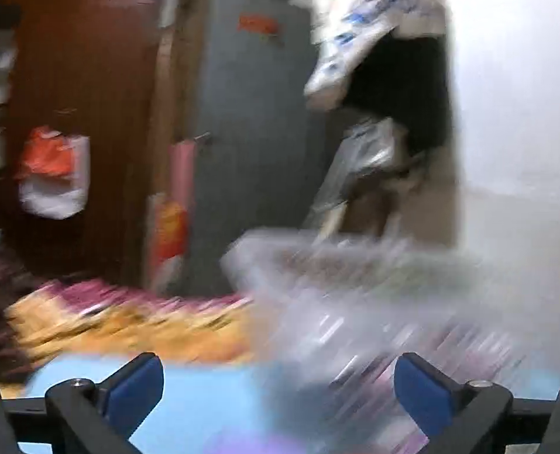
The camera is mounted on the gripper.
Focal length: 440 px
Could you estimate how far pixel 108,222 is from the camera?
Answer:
Around 2.26 m.
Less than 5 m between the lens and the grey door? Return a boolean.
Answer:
True
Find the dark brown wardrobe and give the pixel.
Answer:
74,80
